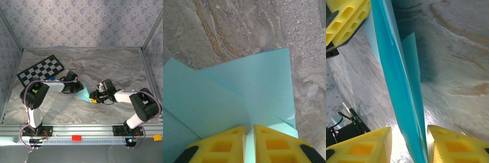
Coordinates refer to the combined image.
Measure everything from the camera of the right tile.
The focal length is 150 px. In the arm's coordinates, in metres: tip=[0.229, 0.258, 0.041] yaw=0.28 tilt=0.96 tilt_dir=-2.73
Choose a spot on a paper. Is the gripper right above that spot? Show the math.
Paper: pixel (396, 72)
Going straight down, the gripper lands at: (421, 125)
Offset right in the image ≈ -0.020 m
Offset up in the image ≈ 0.033 m
Image right, in the arm's axes = (cos(yaw), sin(yaw)) = (cos(0.28), sin(0.28)) = (0.961, 0.276)
Image up, in the arm's axes = (-sin(yaw), cos(yaw)) = (-0.276, 0.961)
Move = offset right * image right + offset up * image up = -0.020 * (0.961, 0.276) + 0.033 * (-0.276, 0.961) = (-0.028, 0.026) m
Target = tip + move = (0.229, 0.258) + (-0.028, 0.026) = (0.201, 0.284) m
Distance to move = sqrt((-0.028)^2 + 0.026^2) = 0.038 m
Lined up (within 0.02 m)? 0.038 >= 0.02, so no
